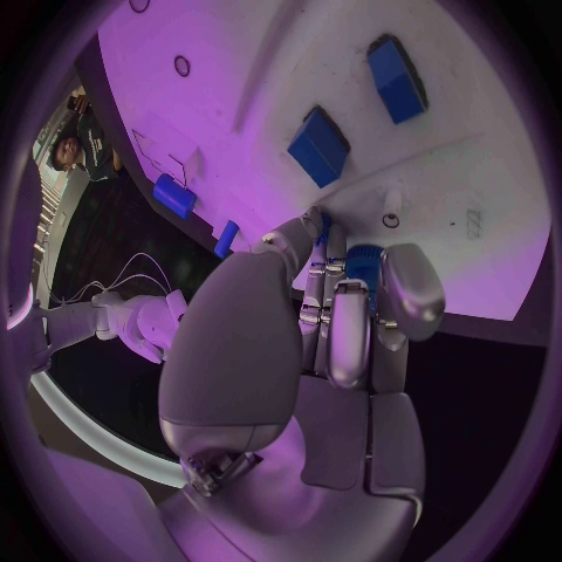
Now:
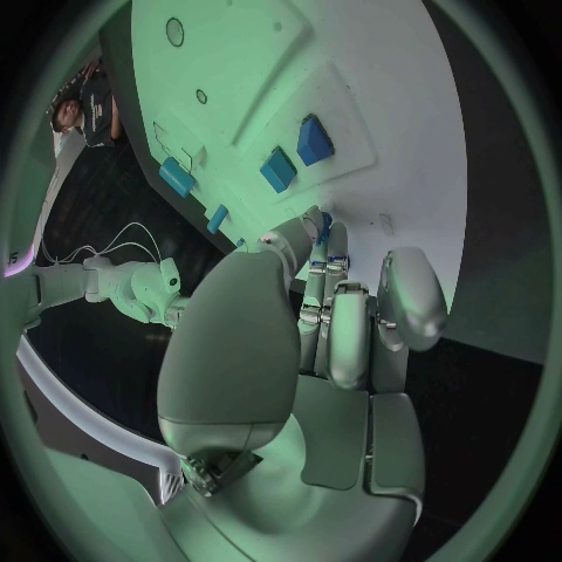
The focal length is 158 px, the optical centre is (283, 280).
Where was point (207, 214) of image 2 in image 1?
[215, 234]
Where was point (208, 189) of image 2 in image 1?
[212, 203]
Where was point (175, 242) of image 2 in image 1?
[189, 264]
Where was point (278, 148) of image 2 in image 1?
[315, 109]
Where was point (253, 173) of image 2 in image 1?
[271, 166]
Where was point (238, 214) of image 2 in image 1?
[251, 230]
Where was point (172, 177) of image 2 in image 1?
[168, 196]
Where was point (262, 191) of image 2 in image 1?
[285, 192]
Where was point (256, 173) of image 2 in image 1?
[277, 165]
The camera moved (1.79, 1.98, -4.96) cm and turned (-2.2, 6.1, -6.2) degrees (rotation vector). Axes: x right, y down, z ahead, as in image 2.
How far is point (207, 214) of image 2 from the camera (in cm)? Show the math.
Same point in image 1: (215, 234)
Lens distortion: too large to triangulate
Depth by eye ≈ 29.7 cm
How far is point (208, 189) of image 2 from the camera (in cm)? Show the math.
Same point in image 1: (212, 203)
Lens distortion: too large to triangulate
Depth by eye ≈ 22.5 cm
